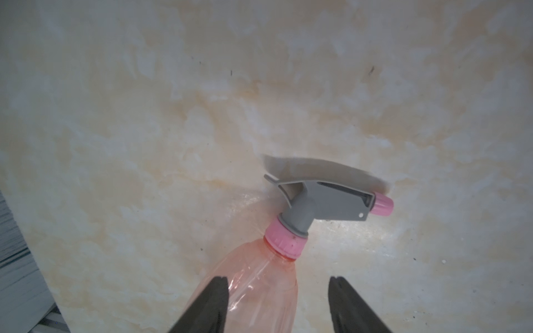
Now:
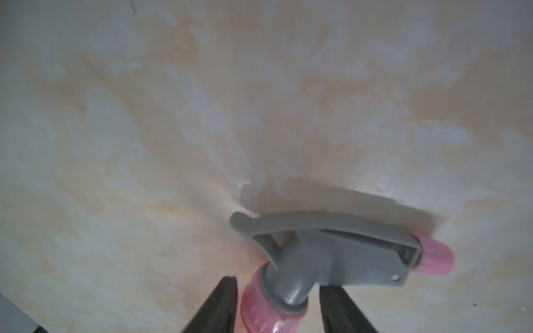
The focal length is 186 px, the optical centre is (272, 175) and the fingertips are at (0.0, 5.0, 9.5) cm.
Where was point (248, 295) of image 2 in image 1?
[270, 228]
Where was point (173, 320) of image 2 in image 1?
[192, 289]
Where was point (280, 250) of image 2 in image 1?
[292, 200]
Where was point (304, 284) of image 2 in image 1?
[308, 218]
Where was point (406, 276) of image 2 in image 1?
[367, 214]
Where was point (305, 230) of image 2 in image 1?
[309, 182]
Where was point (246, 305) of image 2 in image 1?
[268, 234]
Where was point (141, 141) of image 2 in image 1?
[214, 138]
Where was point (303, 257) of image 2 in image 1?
[308, 200]
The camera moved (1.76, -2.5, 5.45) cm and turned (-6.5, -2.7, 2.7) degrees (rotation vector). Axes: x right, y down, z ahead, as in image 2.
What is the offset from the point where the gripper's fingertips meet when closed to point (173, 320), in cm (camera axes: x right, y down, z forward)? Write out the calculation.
Match in image 1: (192, 289)
Lens distortion: small
Without the rotation = (192, 289) rotated by (6.5, 2.7, -2.7) degrees = (211, 263)
Parallax in y = 263 - 320 = -57 px
Pixels from centre = 263 - 175 = 88 px
Depth = (focal length * move down - pixels from centre * move ahead) / parallax = (186 * (-2.5) - 88 * 5.45) / (-57) = (-465 - 479.6) / (-57) = -944.6 / (-57) = 16.6 cm
Right of the camera ~ -8.9 cm
Down from the camera ~ 12.1 cm
From the fingertips = (right, down, depth) - fingertips = (-8.9, 12.1, 16.6) - (0.0, 5.0, 9.5) = (-8.9, 7.1, 7.1) cm
If I closed now, would that point be between the fingertips? no
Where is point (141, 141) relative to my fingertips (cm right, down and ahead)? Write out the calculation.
Match in image 1: (214, 138)
Lens distortion: small
Without the rotation = (214, 138) rotated by (6.5, 2.7, -2.7) degrees = (220, 119)
Parallax in x = 220 - 141 = 79 px
Pixels from centre = 220 - 272 = -52 px
Depth = (focal length * move right - pixels from centre * move ahead) / parallax = (186 * 1.76 - (-52) * 5.45) / 79 = (327.36 - (-283.4)) / 79 = 610.76 / 79 = 7.7 cm
Right of the camera = (x - centre x) * depth / focal length = (141 - 272) * 7.7 / 186 = -5.4 cm
Down from the camera = (y - centre y) * depth / focal length = (141 - 175) * 7.7 / 186 = -1.4 cm
From the fingertips = (right, down, depth) - fingertips = (-5.4, -1.4, 7.7) - (0.0, 5.0, 9.5) = (-5.4, -6.4, -1.8) cm
If I closed now, would that point be between the fingertips? no
